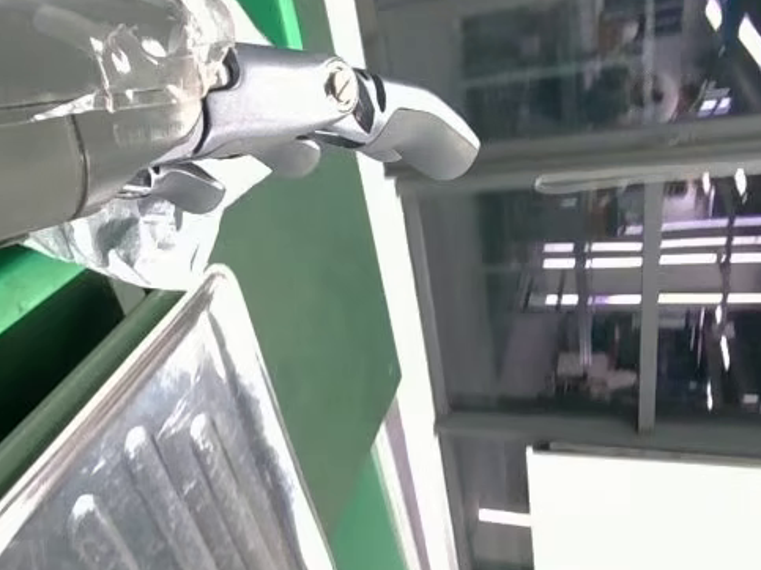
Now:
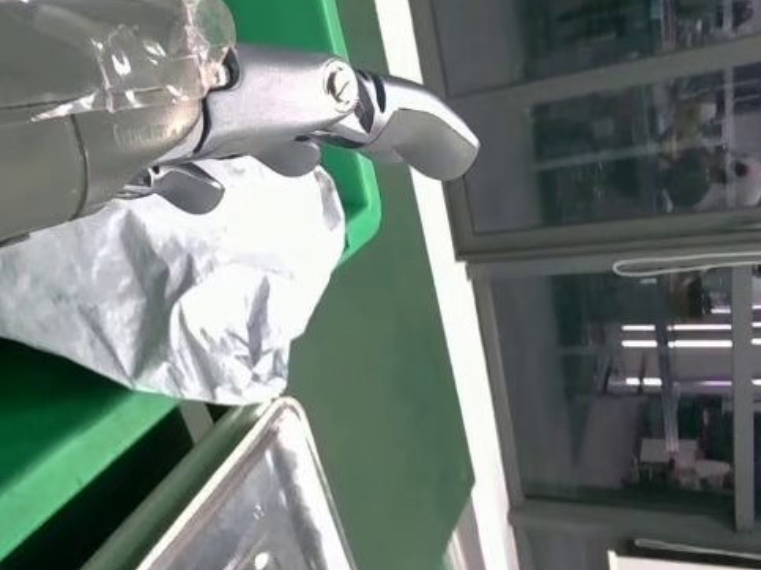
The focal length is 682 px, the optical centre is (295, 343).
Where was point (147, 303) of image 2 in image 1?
hidden
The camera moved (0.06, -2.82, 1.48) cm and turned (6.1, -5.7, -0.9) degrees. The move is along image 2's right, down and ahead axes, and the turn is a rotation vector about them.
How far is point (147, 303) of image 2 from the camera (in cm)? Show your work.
Same point in image 1: hidden, so can't triangulate
Estimated depth ~ 20.0 cm
